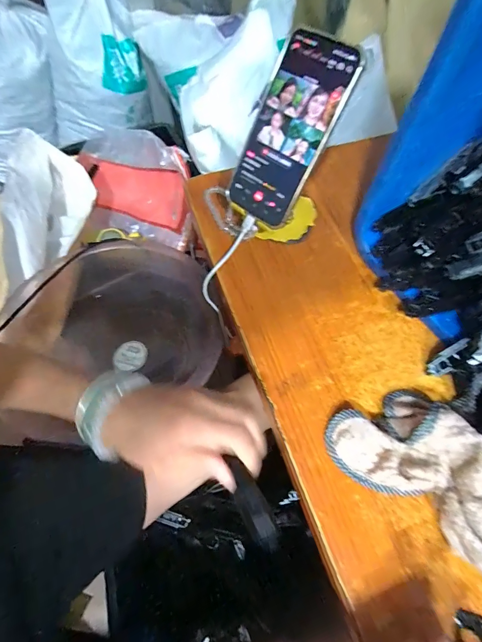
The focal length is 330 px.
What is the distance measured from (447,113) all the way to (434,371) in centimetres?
23.1

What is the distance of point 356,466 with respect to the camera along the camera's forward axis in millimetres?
287

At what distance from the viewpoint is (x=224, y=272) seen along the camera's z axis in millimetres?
377

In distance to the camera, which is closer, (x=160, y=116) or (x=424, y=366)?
(x=424, y=366)

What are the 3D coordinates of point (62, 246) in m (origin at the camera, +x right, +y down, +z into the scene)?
(-0.398, -0.167, 0.732)

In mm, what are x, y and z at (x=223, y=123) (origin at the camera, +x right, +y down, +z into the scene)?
(-41, -464, 774)

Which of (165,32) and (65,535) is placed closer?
(65,535)

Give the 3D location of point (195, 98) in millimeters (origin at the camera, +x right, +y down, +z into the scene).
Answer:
(-95, -463, 685)

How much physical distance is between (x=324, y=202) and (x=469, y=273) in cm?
19.4

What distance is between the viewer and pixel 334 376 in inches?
12.90

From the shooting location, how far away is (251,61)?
71.1cm

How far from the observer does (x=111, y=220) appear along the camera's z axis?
818mm

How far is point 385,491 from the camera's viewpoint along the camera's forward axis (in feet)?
0.897

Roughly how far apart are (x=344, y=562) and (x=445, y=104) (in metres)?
0.375

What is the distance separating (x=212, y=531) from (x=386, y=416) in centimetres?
43.9

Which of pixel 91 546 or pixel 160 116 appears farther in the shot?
pixel 160 116

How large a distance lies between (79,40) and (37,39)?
181 mm

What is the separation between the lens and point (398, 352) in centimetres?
34.1

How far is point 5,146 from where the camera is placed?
0.968 m

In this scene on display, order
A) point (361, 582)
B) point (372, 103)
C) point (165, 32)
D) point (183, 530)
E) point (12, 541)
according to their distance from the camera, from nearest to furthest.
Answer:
point (361, 582) < point (12, 541) < point (183, 530) < point (372, 103) < point (165, 32)

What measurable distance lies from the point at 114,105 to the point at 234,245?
2.680 feet

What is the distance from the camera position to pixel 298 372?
12.90 inches

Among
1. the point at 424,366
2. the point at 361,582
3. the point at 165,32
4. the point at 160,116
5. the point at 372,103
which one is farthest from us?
the point at 160,116
